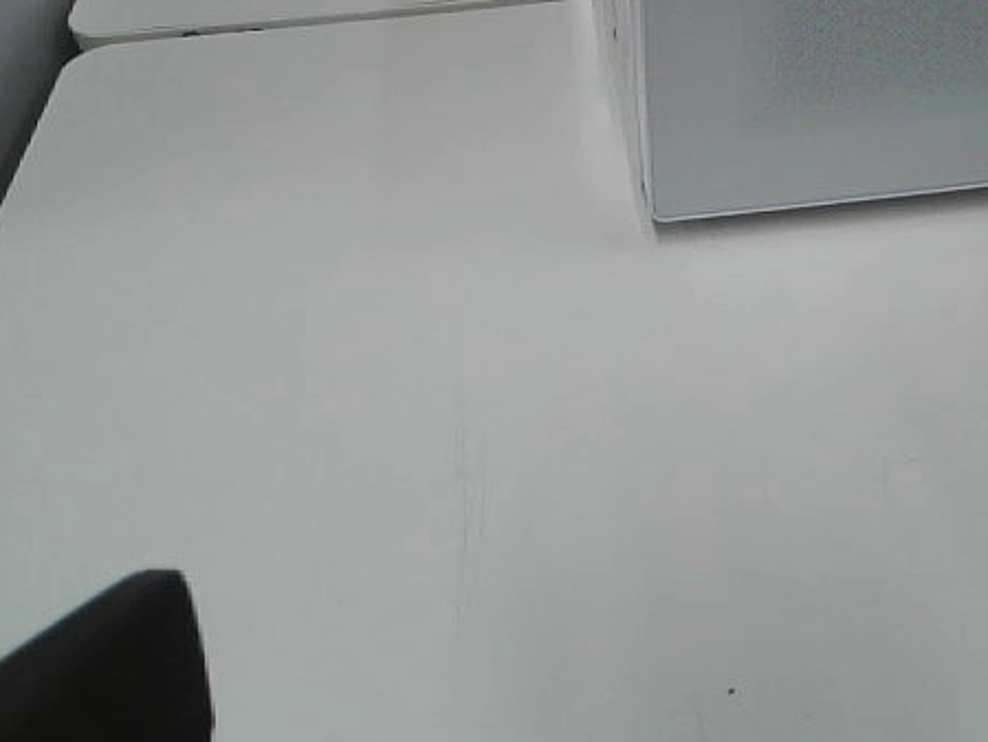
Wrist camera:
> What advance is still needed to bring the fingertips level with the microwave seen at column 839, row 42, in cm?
37.6 cm in the pointing direction.
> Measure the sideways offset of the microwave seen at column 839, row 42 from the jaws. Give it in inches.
3.6 in to the right to line up with the microwave seen at column 839, row 42.
